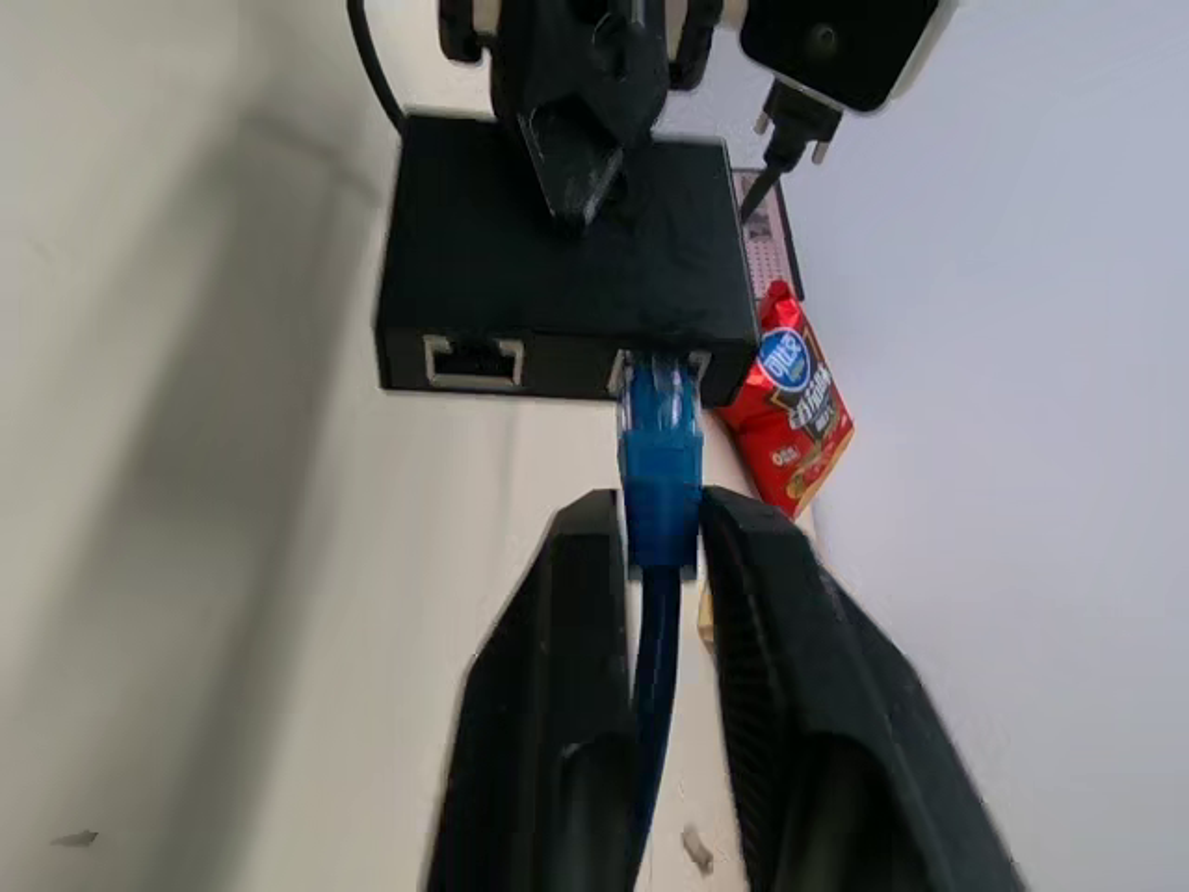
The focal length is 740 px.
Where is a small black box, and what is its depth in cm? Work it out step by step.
Pixel: (502, 301)
Edges: (387, 251), (745, 270)
Size in the image = sqrt((745 - 387)**2 + (270 - 251)**2) = 359 px
Actual size ~ 5.8 cm
Distance from the camera = focal length * actual size / size in the image = 740 * 5.8 / 359 = 12.0 cm
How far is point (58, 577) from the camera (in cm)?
14.1
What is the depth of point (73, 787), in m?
0.133
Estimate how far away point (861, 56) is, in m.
0.162
